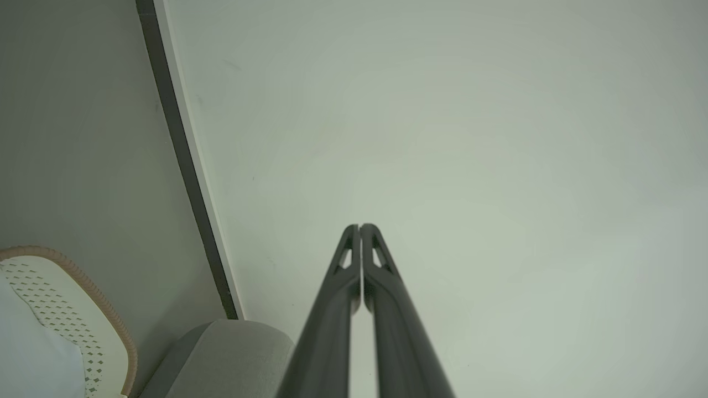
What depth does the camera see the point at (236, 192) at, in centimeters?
around 76 centimeters
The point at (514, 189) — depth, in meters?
around 0.73 meters
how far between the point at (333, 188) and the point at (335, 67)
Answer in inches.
around 12 inches
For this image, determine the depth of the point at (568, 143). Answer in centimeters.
around 67 centimeters
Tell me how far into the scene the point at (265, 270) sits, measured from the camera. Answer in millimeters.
around 885 millimeters
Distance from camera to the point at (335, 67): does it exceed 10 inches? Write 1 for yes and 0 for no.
1
